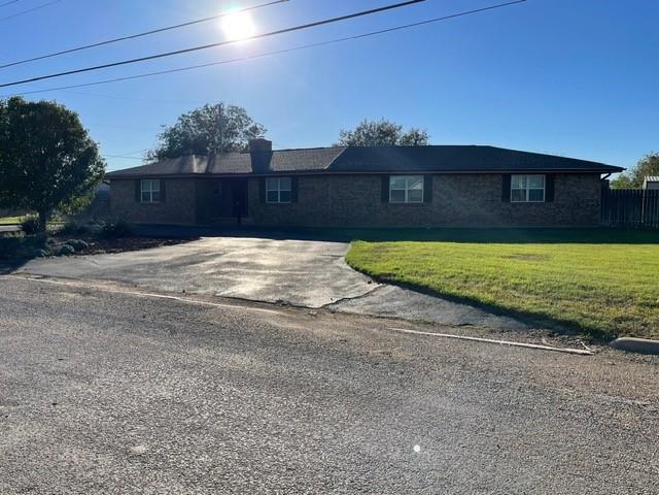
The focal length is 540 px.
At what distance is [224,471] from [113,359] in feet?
9.35

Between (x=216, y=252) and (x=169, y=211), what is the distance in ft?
47.8

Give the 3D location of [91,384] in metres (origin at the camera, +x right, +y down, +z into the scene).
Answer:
(-2.17, 1.24, 4.92)

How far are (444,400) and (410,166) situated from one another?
850 inches

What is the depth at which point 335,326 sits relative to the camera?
7551 mm

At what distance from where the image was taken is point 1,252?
16.0m

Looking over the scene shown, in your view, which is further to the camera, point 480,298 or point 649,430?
point 480,298

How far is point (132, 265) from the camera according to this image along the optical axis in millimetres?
13820

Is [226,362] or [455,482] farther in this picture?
[226,362]

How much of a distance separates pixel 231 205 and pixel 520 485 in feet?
90.4

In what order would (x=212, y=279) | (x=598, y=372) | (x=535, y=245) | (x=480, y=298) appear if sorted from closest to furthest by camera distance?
(x=598, y=372)
(x=480, y=298)
(x=212, y=279)
(x=535, y=245)

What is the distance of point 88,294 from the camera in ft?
32.5

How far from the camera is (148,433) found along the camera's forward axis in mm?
3902

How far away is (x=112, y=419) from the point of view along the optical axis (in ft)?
13.6

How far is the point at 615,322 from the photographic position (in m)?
7.19

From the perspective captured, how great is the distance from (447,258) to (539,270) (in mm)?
2584

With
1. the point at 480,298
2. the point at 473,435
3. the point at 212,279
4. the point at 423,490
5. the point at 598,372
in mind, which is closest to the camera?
the point at 423,490

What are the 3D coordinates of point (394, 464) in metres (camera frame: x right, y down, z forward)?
(0.42, 1.40, 3.50)

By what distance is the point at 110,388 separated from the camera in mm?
4824

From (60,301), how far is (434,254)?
8.59 m

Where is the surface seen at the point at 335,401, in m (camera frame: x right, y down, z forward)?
(0.05, 1.30, 4.57)

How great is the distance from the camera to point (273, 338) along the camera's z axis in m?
6.70

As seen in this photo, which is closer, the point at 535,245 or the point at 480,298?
the point at 480,298
